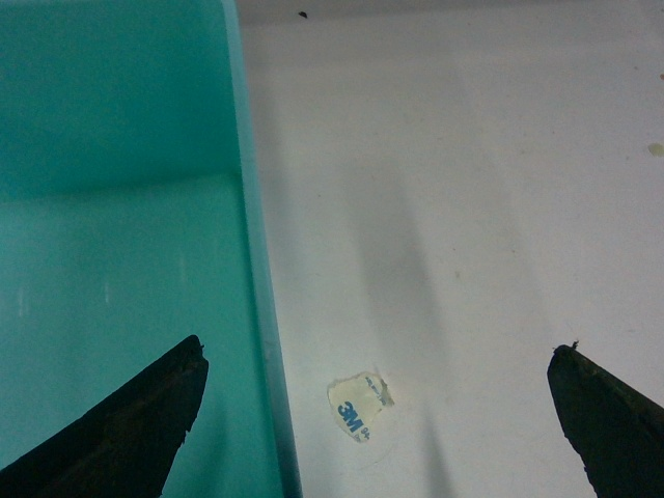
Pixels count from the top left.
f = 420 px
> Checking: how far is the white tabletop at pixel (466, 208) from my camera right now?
Around 22.5cm
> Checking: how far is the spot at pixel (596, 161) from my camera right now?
Around 24.2cm
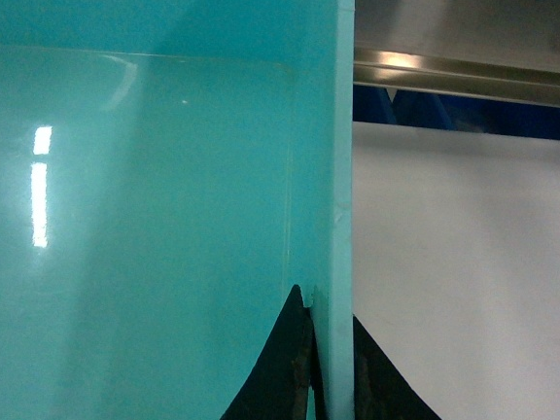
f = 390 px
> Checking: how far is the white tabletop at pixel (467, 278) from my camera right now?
Around 32.0cm
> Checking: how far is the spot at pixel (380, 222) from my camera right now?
Around 33.5cm
